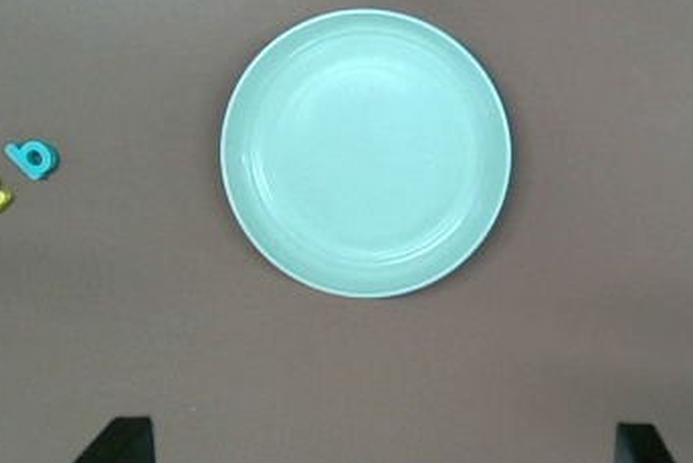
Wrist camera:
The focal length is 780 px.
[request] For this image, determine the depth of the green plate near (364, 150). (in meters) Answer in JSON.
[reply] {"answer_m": 0.553}
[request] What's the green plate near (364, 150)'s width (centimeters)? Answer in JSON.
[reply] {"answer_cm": 19.9}
